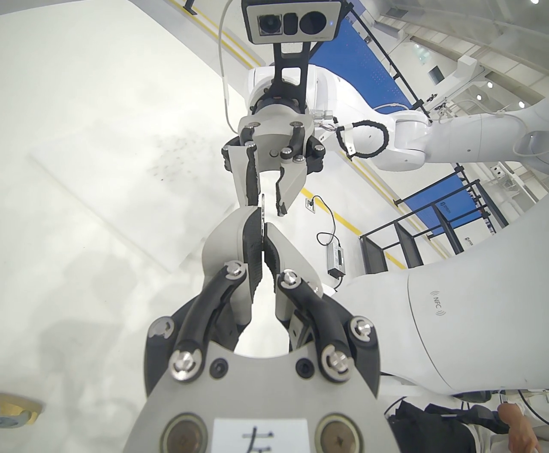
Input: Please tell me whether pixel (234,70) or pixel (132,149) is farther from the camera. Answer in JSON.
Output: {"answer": "pixel (234,70)"}
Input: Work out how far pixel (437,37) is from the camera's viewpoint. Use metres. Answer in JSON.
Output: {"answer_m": 3.665}
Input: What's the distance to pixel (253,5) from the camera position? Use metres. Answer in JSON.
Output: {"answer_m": 0.120}
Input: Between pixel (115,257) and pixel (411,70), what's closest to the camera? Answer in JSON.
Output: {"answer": "pixel (115,257)"}
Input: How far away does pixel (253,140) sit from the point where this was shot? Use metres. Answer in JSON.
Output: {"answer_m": 0.179}
